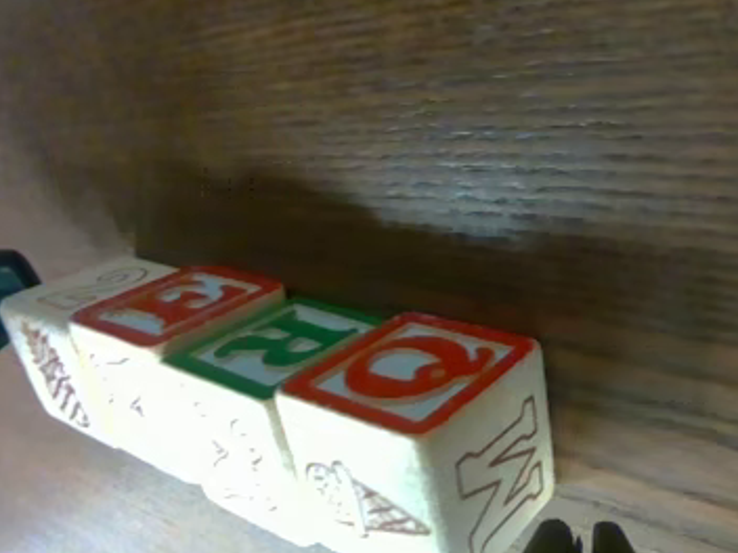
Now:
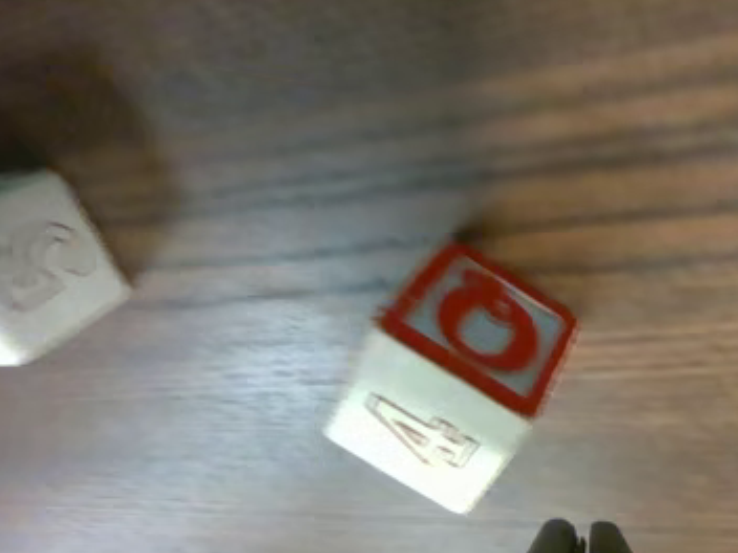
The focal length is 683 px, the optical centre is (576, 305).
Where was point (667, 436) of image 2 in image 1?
out of view
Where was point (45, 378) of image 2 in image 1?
hidden
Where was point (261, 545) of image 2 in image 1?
out of view
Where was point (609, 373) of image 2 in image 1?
out of view
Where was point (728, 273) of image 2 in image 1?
out of view
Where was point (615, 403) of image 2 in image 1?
out of view
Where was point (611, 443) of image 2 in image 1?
out of view
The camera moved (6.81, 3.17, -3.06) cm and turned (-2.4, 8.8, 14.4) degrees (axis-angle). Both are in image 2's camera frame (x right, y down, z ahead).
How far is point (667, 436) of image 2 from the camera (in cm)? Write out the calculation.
In image 1: out of view, so can't triangulate
Depth by eye ~ 13.9 cm
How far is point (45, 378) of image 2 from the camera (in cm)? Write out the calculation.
In image 1: hidden, so can't triangulate
Depth by eye ~ 18.9 cm
